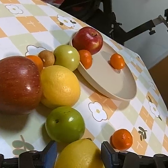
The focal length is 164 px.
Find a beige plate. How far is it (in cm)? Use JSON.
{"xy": [112, 82], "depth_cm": 36.4}
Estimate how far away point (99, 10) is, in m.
1.174
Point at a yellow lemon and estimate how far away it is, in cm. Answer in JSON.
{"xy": [79, 165], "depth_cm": 13.3}
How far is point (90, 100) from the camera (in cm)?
28.6
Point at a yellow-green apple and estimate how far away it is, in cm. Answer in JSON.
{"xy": [66, 57], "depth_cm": 24.7}
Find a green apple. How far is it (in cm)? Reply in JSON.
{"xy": [65, 124], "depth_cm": 17.3}
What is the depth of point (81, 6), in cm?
119.7
